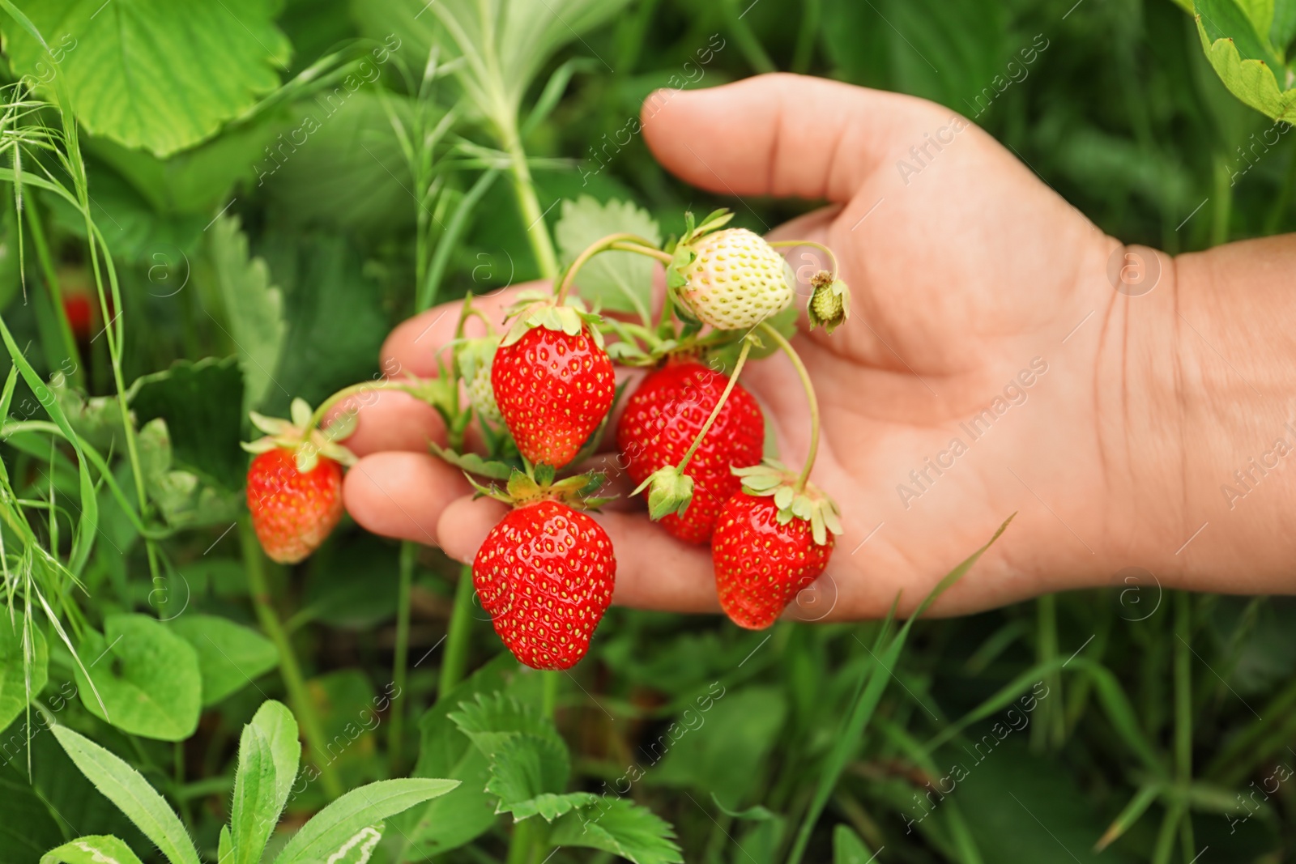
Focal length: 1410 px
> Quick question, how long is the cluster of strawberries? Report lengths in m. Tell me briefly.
Estimated 0.085 m.
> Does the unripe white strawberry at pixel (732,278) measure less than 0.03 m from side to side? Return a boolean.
true
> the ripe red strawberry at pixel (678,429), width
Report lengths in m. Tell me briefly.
About 0.022 m, judging by the image.
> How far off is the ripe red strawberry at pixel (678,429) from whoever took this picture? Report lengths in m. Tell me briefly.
0.215 m or so.
